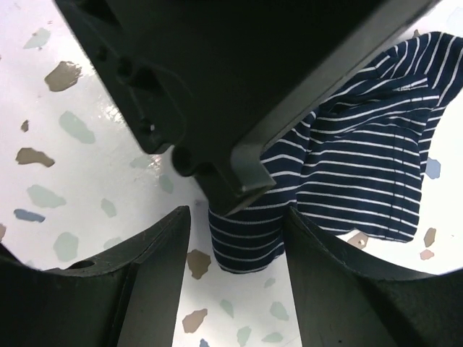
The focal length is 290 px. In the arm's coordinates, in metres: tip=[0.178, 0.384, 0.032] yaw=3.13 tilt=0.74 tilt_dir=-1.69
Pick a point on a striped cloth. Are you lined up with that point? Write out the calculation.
Striped cloth: at (349, 166)
Where the gripper would land, going straight down: (234, 212)
Offset right in the picture ≈ 0.061 m
Offset up in the picture ≈ 0.023 m
Picture right, in the arm's axes = (cos(yaw), sin(yaw)) = (cos(3.13), sin(3.13)) = (-1.000, 0.012)
Picture up, in the arm's axes = (-sin(yaw), cos(yaw)) = (-0.012, -1.000)
Move = offset right · picture right + offset up · picture up = 0.061 · (-1.000, 0.012) + 0.023 · (-0.012, -1.000) = (-0.061, -0.022) m
New position = tip + move = (0.178, 0.384) + (-0.061, -0.022) = (0.117, 0.362) m
Length of the move = √((-0.061)² + (-0.022)²) = 0.065 m
Lined up (within 0.02 m)? 0.065 ≥ 0.02, so no
